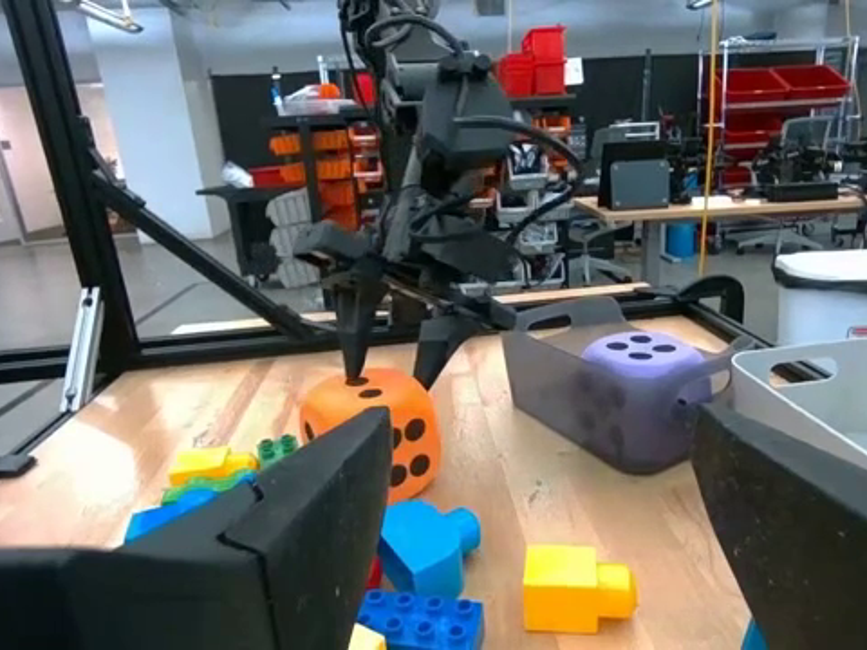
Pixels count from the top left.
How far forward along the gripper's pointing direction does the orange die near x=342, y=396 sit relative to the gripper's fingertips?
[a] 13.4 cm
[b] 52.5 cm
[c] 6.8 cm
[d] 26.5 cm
d
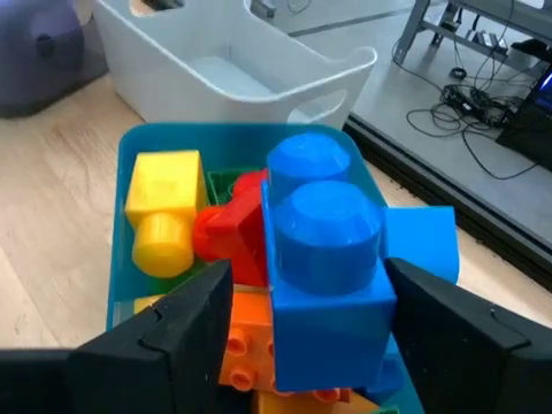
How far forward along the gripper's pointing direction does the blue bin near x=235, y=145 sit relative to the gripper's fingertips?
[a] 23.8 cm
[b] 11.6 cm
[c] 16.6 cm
b
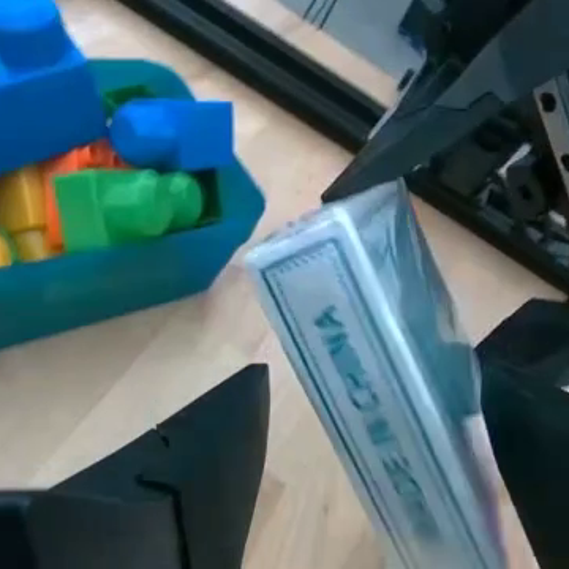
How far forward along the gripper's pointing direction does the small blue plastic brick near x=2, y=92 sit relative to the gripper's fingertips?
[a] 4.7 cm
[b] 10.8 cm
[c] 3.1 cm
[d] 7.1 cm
b
